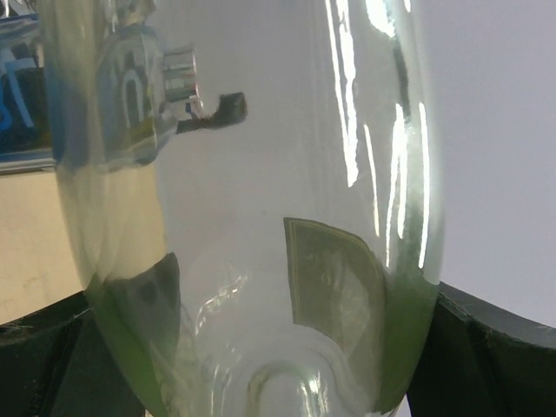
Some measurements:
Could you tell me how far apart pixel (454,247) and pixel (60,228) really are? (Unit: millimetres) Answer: 617
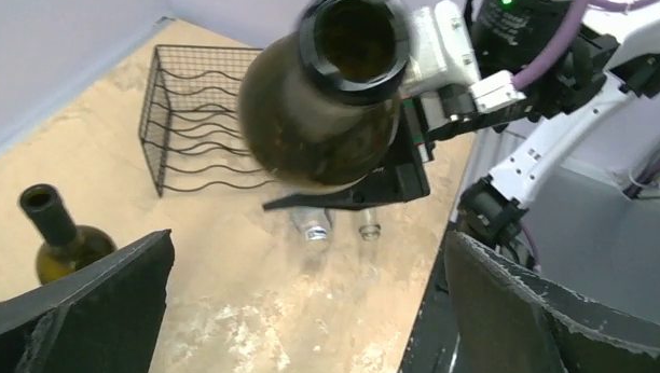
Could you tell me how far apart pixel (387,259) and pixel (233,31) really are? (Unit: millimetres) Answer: 630
